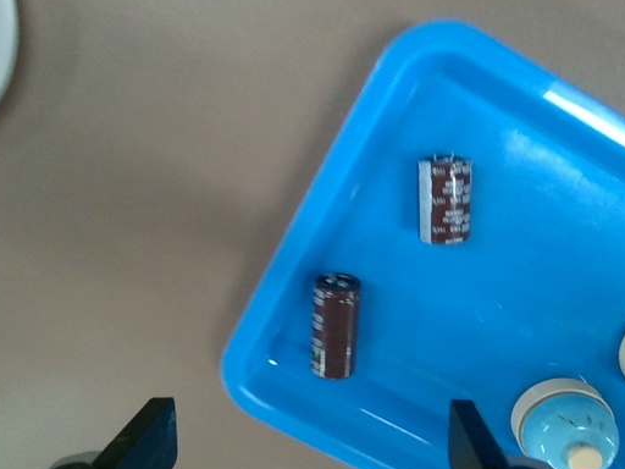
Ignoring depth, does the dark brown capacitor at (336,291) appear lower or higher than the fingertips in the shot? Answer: higher
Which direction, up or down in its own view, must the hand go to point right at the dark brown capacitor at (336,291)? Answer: up
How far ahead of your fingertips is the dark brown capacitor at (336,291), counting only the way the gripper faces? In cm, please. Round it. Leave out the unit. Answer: 12
